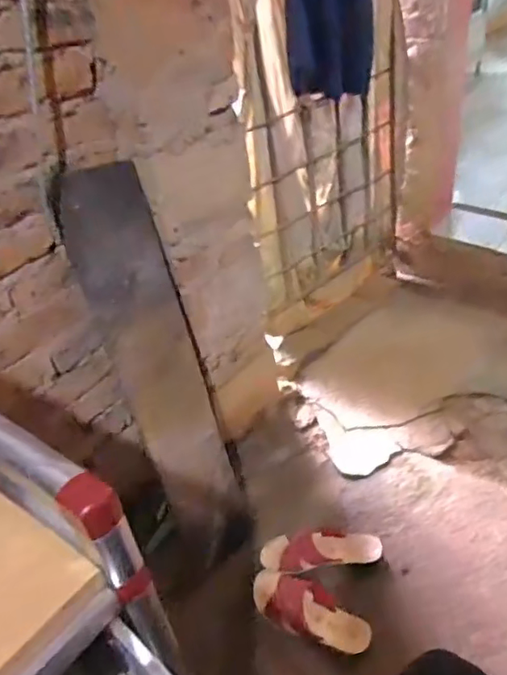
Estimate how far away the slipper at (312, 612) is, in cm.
102.6
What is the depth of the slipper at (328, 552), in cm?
112.4
